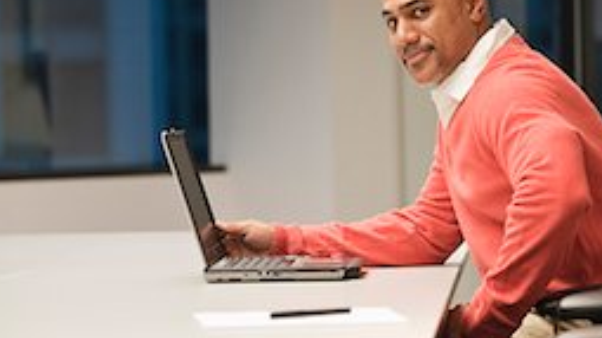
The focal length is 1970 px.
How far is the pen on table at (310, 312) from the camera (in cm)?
339.5
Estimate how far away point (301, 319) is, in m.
3.326
